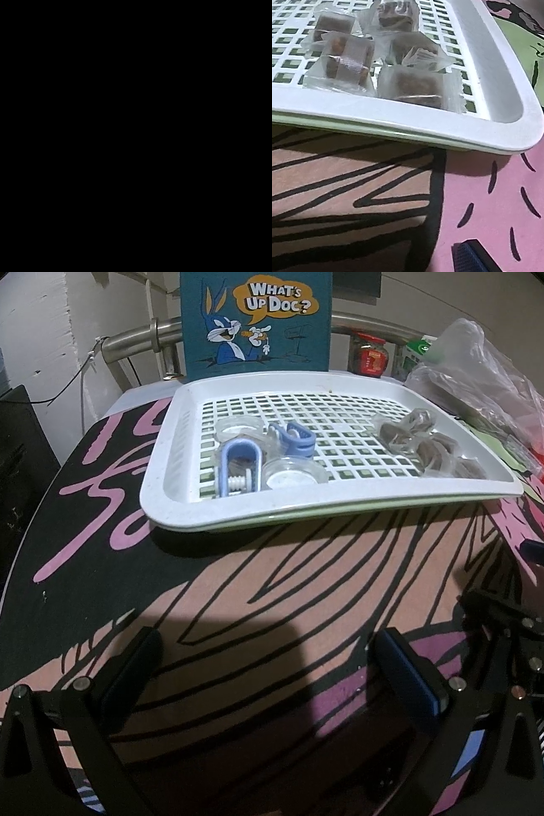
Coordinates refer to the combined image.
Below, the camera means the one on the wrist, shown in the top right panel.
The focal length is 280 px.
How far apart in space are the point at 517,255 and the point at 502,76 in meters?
0.103

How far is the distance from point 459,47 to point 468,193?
12.5cm

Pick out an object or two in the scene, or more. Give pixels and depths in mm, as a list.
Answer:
- white slotted plastic tray (507, 84): 162 mm

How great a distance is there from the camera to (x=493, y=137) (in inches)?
4.72

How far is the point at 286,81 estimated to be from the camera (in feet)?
0.504

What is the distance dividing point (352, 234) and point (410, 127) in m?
0.052

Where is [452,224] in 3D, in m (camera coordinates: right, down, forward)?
(0.022, 0.040, 0.128)

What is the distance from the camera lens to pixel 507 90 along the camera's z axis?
16.0cm

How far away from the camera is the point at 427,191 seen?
0.449 feet

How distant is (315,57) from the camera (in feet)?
0.571

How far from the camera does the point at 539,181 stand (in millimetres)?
156

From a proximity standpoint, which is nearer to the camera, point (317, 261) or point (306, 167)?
point (317, 261)

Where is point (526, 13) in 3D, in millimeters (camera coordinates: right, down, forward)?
(181, -176, 358)

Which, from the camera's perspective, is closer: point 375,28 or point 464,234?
point 464,234

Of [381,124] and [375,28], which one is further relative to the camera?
[375,28]

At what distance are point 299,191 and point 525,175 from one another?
0.413 ft

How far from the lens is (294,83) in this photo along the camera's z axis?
0.153 meters

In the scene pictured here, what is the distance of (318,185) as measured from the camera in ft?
0.415
